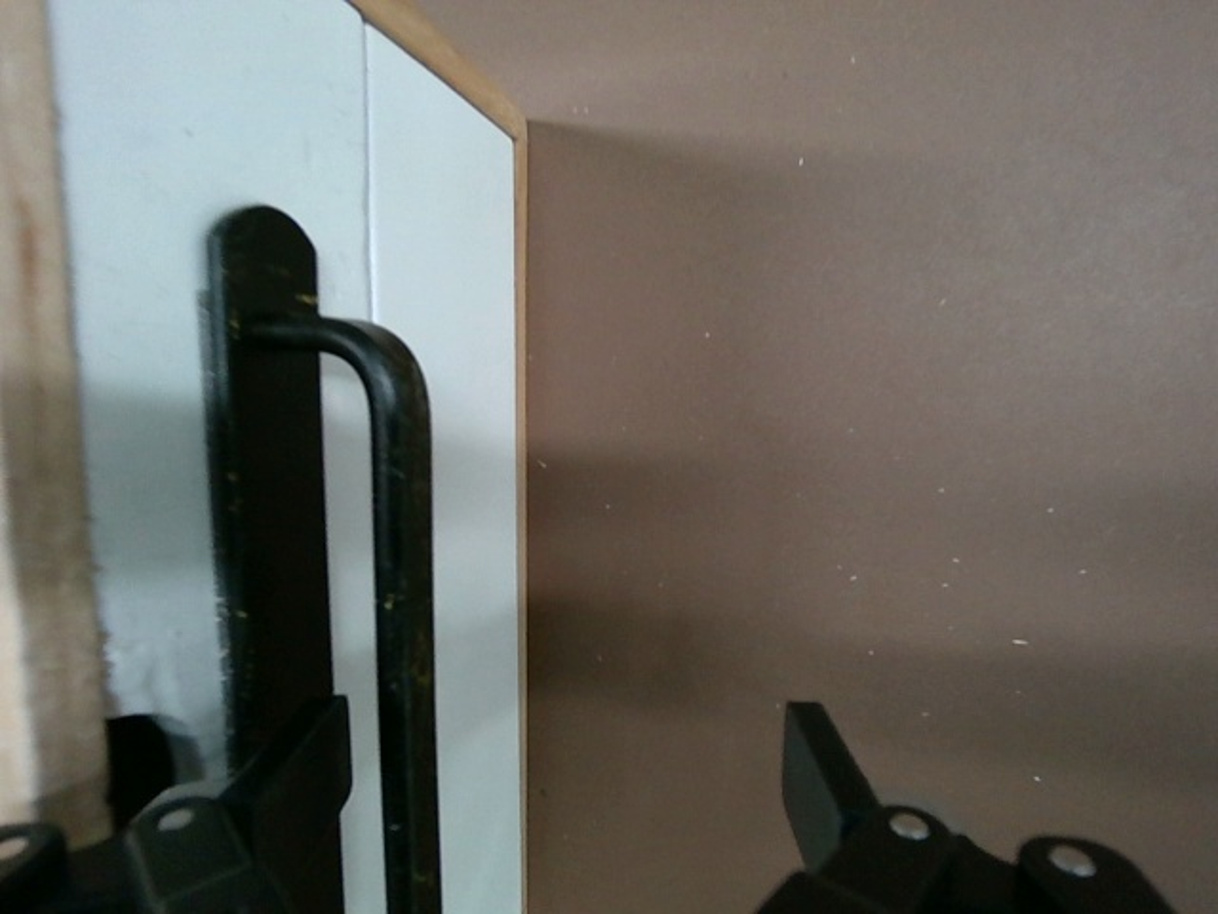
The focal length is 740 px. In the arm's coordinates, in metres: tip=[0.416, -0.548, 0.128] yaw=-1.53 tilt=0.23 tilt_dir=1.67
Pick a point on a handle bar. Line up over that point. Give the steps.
Handle bar: at (398, 572)
Spot straight below the gripper: (666, 585)
Gap right in the picture ≈ -0.025 m
Gap up in the picture ≈ 0.044 m
Picture right, in the arm's axes = (cos(yaw), sin(yaw)) = (cos(-1.53), sin(-1.53)) = (0.041, -0.999)
Picture up, in the arm's axes = (-sin(yaw), cos(yaw)) = (0.999, 0.041)
Move = gap right × picture right + gap up × picture up = -0.025 × (0.041, -0.999) + 0.044 × (0.999, 0.041) = (0.043, 0.027) m
Goal = tip + move = (0.416, -0.548) + (0.043, 0.027) = (0.459, -0.521) m
Length of the move = √(0.043² + 0.027²) = 0.051 m
Lined up to begin with (within 0.02 m)? 0.051 ≥ 0.02, so no
